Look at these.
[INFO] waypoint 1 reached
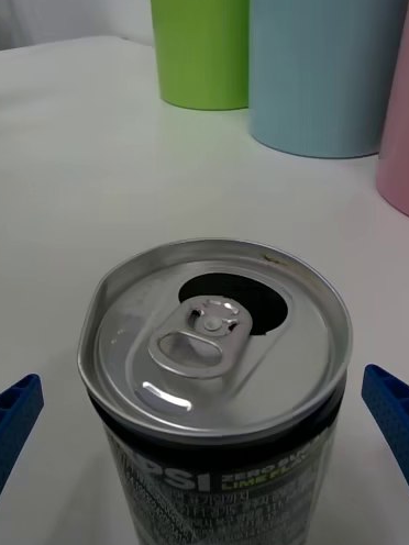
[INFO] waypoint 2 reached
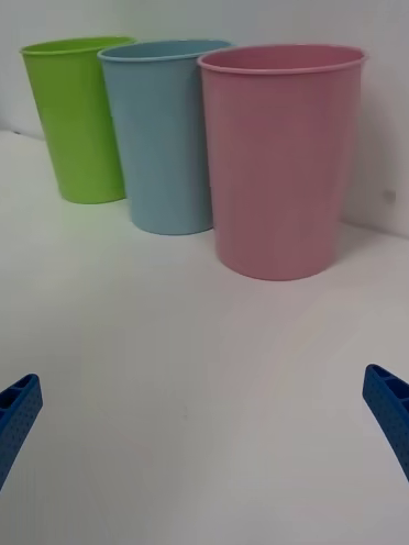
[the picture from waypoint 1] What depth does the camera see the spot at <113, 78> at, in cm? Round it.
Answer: 63 cm
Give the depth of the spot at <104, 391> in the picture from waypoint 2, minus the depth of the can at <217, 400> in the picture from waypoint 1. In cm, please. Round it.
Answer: 30 cm
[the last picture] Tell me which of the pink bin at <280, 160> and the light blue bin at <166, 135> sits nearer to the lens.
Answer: The pink bin
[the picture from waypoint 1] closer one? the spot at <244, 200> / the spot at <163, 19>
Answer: The spot at <244, 200>
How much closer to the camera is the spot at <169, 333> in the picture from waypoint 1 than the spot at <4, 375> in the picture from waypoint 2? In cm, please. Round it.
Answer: 31 cm
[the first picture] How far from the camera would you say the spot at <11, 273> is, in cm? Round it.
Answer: 26 cm
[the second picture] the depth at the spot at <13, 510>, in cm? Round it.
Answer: 29 cm
